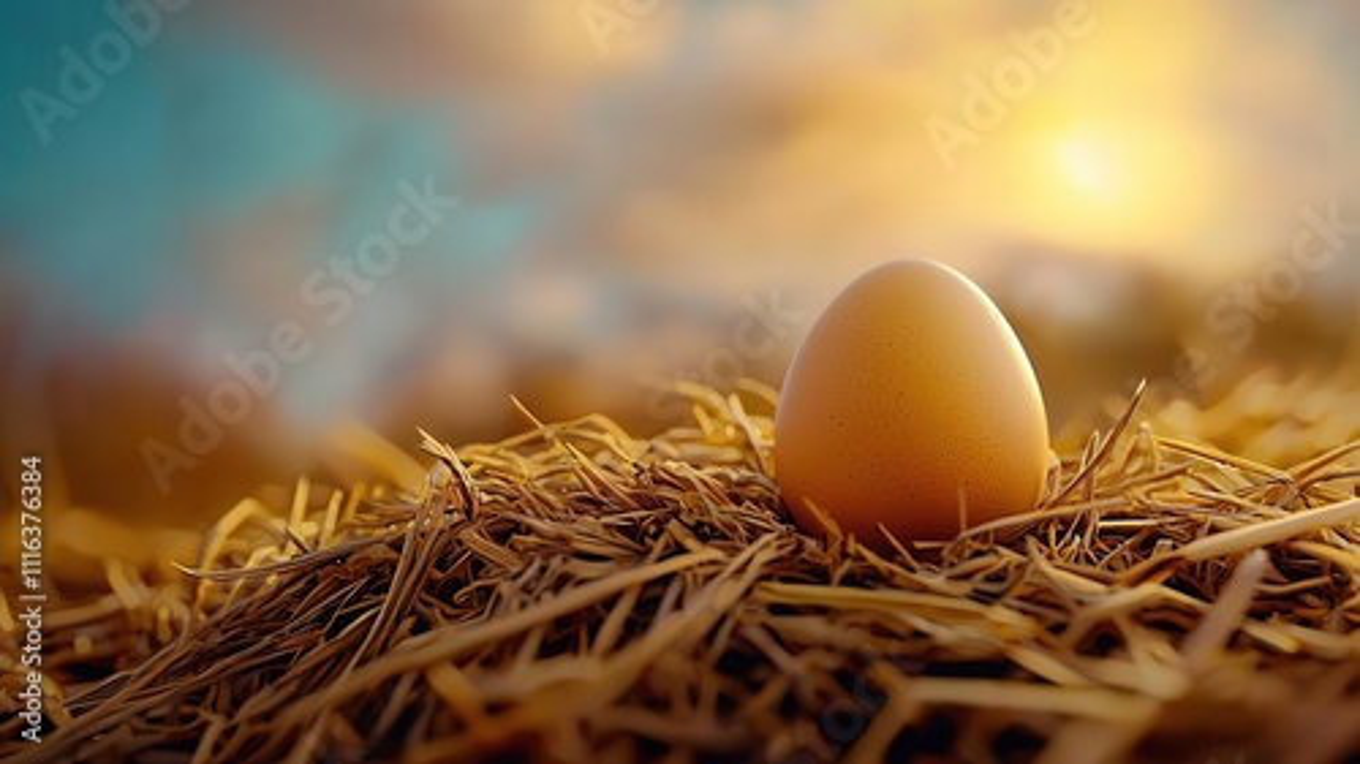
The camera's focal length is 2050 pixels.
I want to know how far the egg located at (x=909, y=411) is from the camera.
Answer: Its depth is about 33.1cm.
Give me the width of the egg located at (x=909, y=411), please.
Answer: 4.5cm, roughly.
